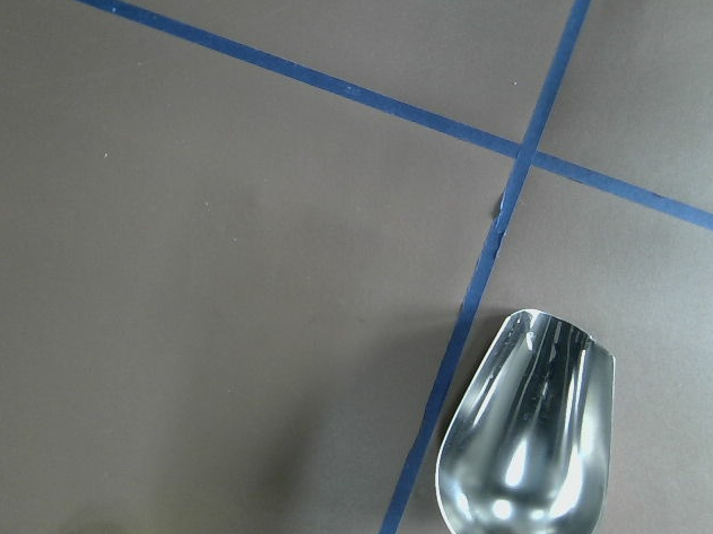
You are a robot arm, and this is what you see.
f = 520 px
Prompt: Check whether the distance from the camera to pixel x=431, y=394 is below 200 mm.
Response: No

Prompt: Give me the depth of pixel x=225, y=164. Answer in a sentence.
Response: The depth is 341 mm.

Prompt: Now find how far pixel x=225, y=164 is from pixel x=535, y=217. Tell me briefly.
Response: approx 204 mm

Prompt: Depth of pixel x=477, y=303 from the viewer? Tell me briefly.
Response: 337 mm, roughly.

